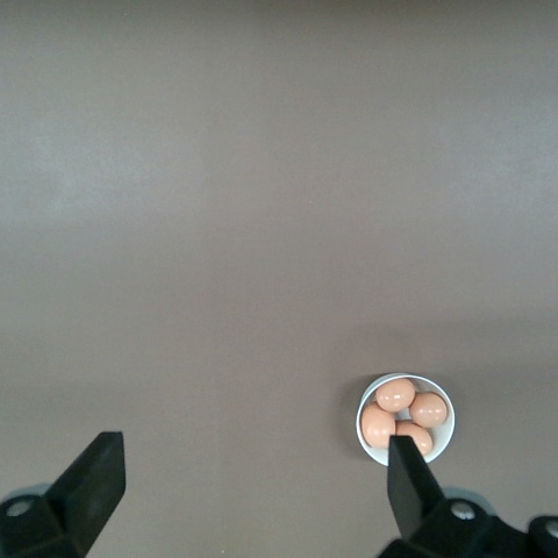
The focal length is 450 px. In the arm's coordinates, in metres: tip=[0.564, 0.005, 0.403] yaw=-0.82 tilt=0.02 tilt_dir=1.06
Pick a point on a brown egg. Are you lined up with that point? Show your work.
Brown egg: at (428, 409)
Spot straight below the gripper: (280, 298)
Error right in the picture ≈ 0.174 m
Error up in the picture ≈ -0.128 m
Picture right, in the arm's axes = (cos(yaw), sin(yaw)) = (cos(-0.82), sin(-0.82)) = (0.682, -0.731)
Picture up, in the arm's axes = (-sin(yaw), cos(yaw)) = (0.731, 0.682)
Move = error right · picture right + error up · picture up = 0.174 · (0.682, -0.731) + (-0.128) · (0.731, 0.682) = (0.025, -0.214) m
New position = tip + move = (0.564, 0.005) + (0.025, -0.214) = (0.589, -0.209) m
Distance to move = √(0.025² + (-0.214)²) = 0.215 m
Lined up (within 0.02 m)? 0.215 ≥ 0.02, so no
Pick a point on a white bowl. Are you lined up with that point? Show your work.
White bowl: at (441, 433)
Spot straight below the gripper: (280, 298)
Error right in the picture ≈ 0.193 m
Error up in the picture ≈ -0.161 m
Picture right, in the arm's axes = (cos(yaw), sin(yaw)) = (cos(-0.82), sin(-0.82)) = (0.682, -0.731)
Picture up, in the arm's axes = (-sin(yaw), cos(yaw)) = (0.731, 0.682)
Move = error right · picture right + error up · picture up = 0.193 · (0.682, -0.731) + (-0.161) · (0.731, 0.682) = (0.014, -0.251) m
New position = tip + move = (0.564, 0.005) + (0.014, -0.251) = (0.578, -0.246) m
Distance to move = √(0.014² + (-0.251)²) = 0.251 m
Lined up (within 0.02 m)? 0.251 ≥ 0.02, so no
